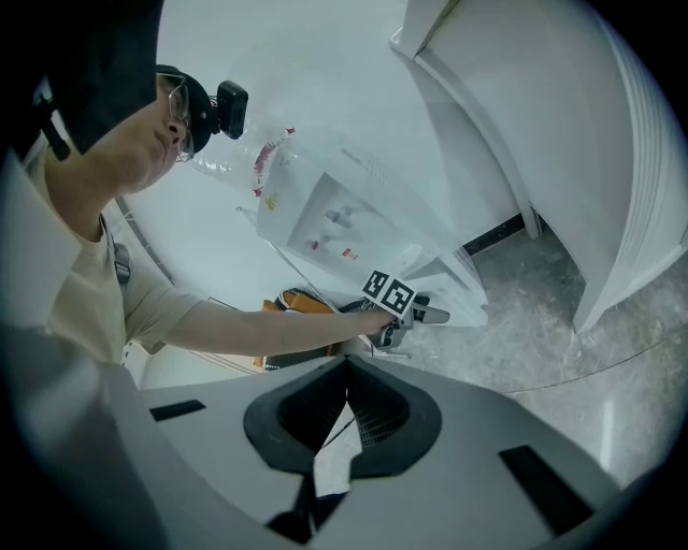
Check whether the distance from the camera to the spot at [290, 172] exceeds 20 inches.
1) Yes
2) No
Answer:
2
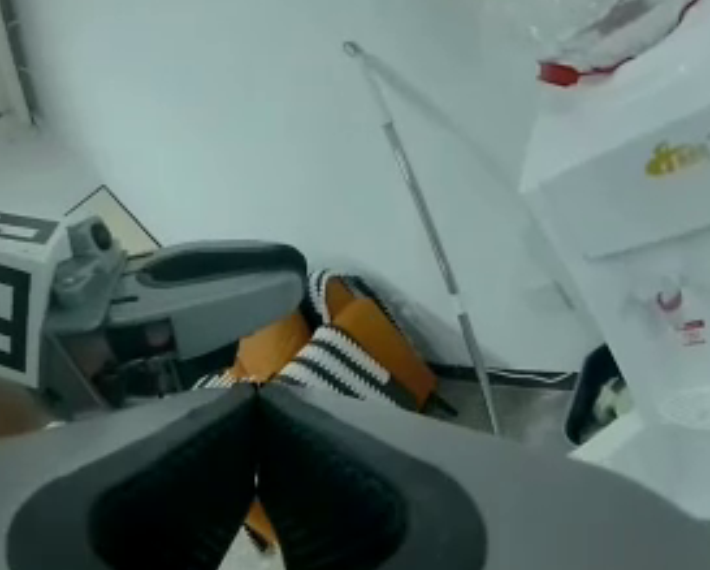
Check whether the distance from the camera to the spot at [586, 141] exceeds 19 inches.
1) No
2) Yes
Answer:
1
